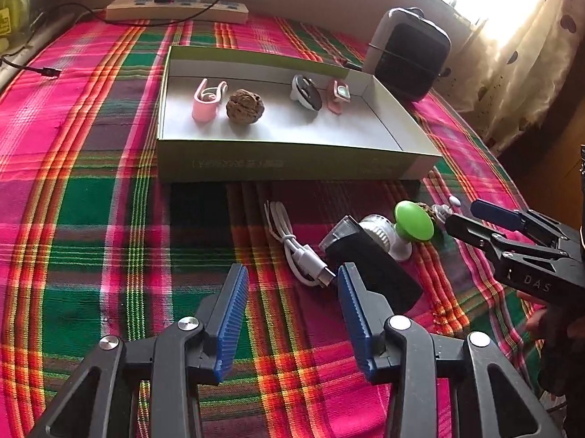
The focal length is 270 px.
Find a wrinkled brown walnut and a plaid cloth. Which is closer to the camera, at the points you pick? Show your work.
Wrinkled brown walnut: at (244, 108), depth ≈ 20.4 cm
Plaid cloth: at (63, 245), depth ≈ 11.6 cm
Compare the depths: 11.6 < 20.4
Answer: plaid cloth
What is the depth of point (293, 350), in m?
0.127
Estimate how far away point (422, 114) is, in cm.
38.7
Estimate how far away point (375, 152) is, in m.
0.198
